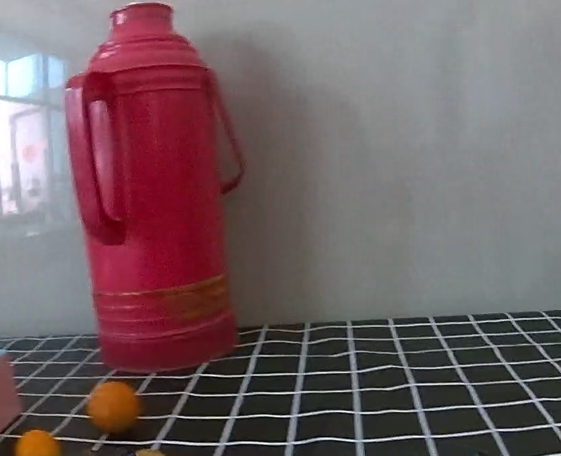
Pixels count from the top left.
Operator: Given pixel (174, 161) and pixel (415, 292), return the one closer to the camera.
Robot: Pixel (174, 161).
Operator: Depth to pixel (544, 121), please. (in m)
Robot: 0.540m.
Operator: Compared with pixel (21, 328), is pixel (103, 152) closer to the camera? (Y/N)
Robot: Y.
